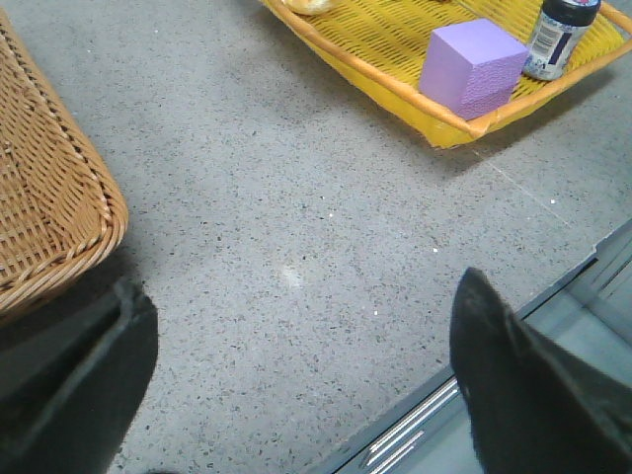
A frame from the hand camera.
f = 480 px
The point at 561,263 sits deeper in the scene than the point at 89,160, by 6.1 cm.
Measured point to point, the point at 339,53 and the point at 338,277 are 19.1 cm apart.
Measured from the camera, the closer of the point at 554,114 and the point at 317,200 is the point at 317,200.
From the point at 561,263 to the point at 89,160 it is 32.5 cm.
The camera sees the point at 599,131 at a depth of 45.6 cm.
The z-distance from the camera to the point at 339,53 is 40.2 cm.
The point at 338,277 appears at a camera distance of 32.8 cm.
